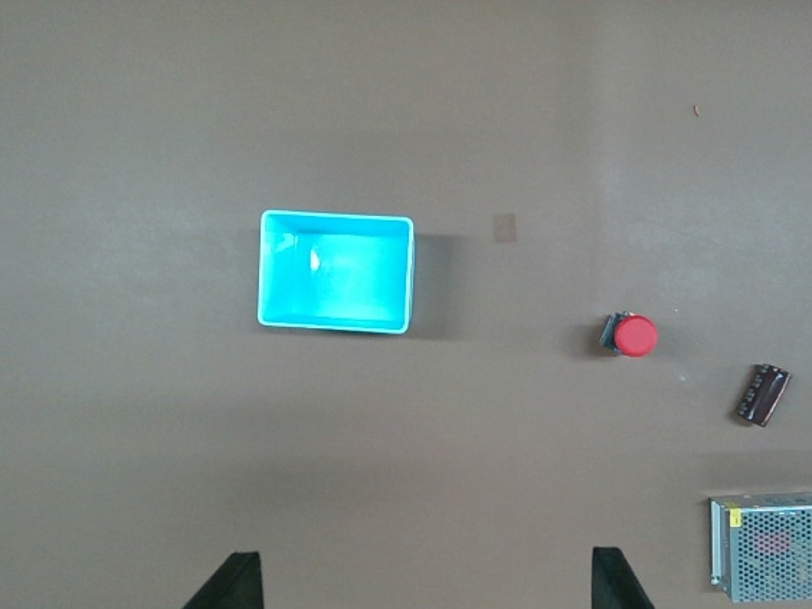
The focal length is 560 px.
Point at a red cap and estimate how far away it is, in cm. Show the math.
Position in the image: (635, 331)
Opposite edges: (614, 335), (657, 335)
Apparent size = 657 - 614 = 43 px
Actual size ≈ 4.0 cm
Distance = focal length · actual size / apparent size = 560 · 4.0 / 43 = 52.1 cm
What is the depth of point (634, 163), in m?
0.576
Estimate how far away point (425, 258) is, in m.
0.591
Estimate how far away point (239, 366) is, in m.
0.605
